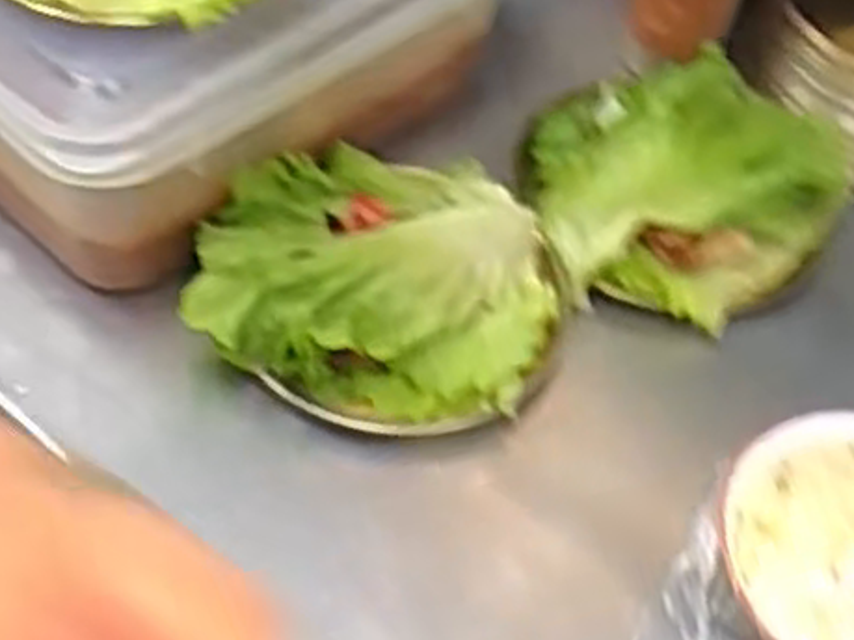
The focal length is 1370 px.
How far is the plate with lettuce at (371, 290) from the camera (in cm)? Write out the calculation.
Opposite edges: (179, 301), (565, 301)
Actual size ≈ 18.7 cm
Apparent size = 565 − 179 = 386 px
Depth = focal length × actual size ÷ apparent size = 1370 × 18.7 ÷ 386 = 66.4 cm
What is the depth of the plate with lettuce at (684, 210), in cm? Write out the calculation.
Opposite edges: (540, 113), (795, 278)
Actual size ≈ 15.4 cm
Apparent size = √((795 − 540)² + (278 − 113)²) = 304 px
Depth = focal length × actual size ÷ apparent size = 1370 × 15.4 ÷ 304 = 69.4 cm
